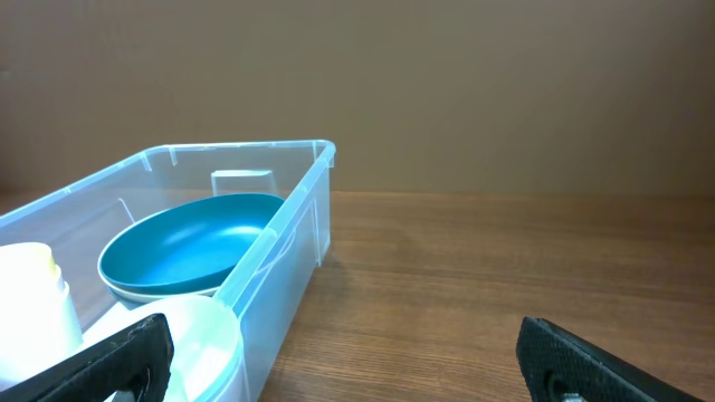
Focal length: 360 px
Prompt: How far from the camera would you say the point at <77, 343> is? I need it in metres. Answer in JSON.
Response: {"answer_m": 0.283}

Prompt: How far off is the point at <68, 117> from whoever took this picture? I need it in metres. Answer in JSON.
Response: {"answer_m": 0.717}

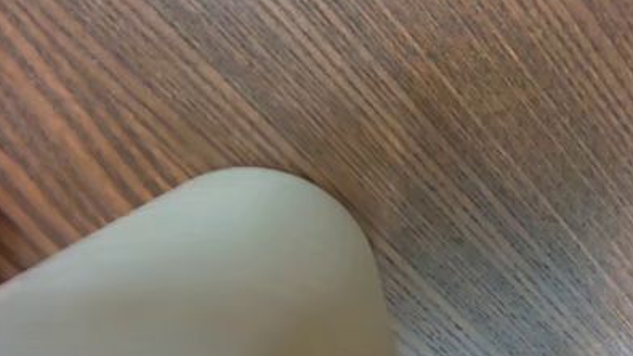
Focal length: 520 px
Prompt: How far from the camera would you say the point at <462, 127> is? I need it in metres. Answer in JSON.
Response: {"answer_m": 0.116}

Prompt: How far off is the point at <69, 10> from whoever took this picture? I need it in metres. Answer in JSON.
Response: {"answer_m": 0.119}

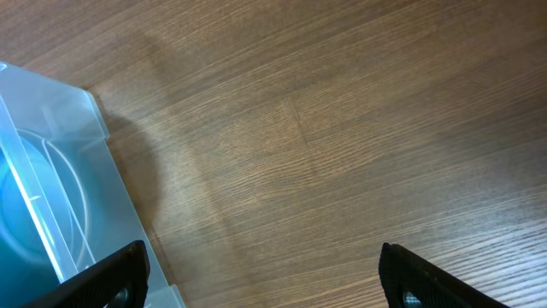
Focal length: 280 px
Prompt: How far from the camera would you say the point at <374, 94> is? I need it in metres. Answer in JSON.
Response: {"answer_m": 0.298}

Prompt: How far off is the point at <326, 287> from whoever took this picture? I need it in metres. Answer in JSON.
Response: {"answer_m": 0.315}

